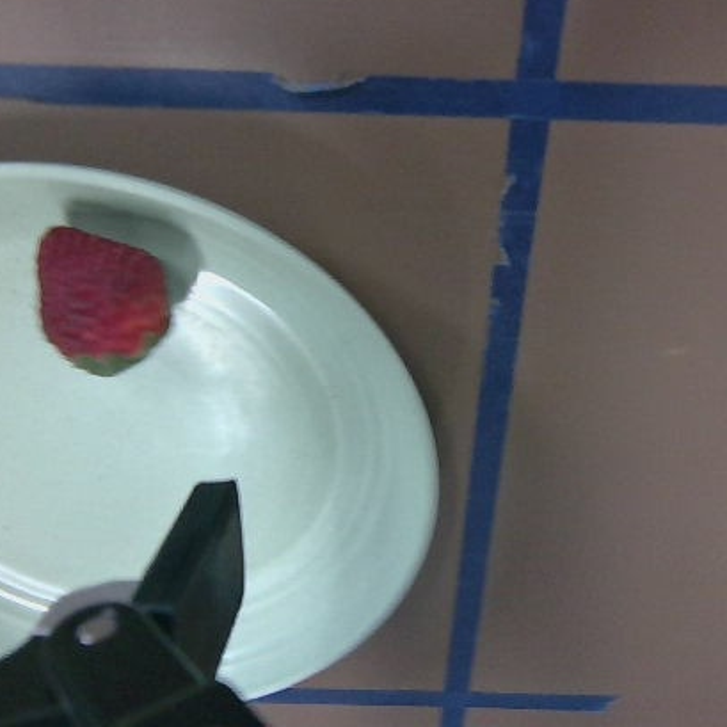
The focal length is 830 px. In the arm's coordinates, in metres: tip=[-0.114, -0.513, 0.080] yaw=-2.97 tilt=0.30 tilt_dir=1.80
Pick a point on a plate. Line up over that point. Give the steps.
Plate: pixel (16, 479)
Where the gripper would land: (468, 297)
Error right in the image: about -0.139 m
Error up in the image: about -0.057 m
Image right, in the arm's axes = (cos(yaw), sin(yaw)) = (cos(-2.97), sin(-2.97)) = (-0.985, -0.171)
Image up, in the arm's axes = (-sin(yaw), cos(yaw)) = (0.171, -0.985)
Move = error right * image right + error up * image up = -0.139 * (-0.985, -0.171) + (-0.057) * (0.171, -0.985) = (0.127, 0.080) m
New position = tip + move = (-0.114, -0.513) + (0.127, 0.080) = (0.013, -0.433) m
Length of the move = sqrt(0.127^2 + 0.080^2) = 0.150 m
Already lined up (within 0.02 m)? 0.150 >= 0.02, so no
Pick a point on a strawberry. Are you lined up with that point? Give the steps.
Strawberry: pixel (103, 301)
Where the gripper would land: (468, 297)
Error right in the image: about -0.087 m
Error up in the image: about 0.017 m
Image right, in the arm's axes = (cos(yaw), sin(yaw)) = (cos(-2.97), sin(-2.97)) = (-0.985, -0.171)
Image up, in the arm's axes = (-sin(yaw), cos(yaw)) = (0.171, -0.985)
Move = error right * image right + error up * image up = -0.087 * (-0.985, -0.171) + 0.017 * (0.171, -0.985) = (0.089, -0.002) m
New position = tip + move = (-0.114, -0.513) + (0.089, -0.002) = (-0.025, -0.515) m
Length of the move = sqrt(0.089^2 + (-0.002)^2) = 0.089 m
Lined up (within 0.02 m)? 0.089 >= 0.02, so no
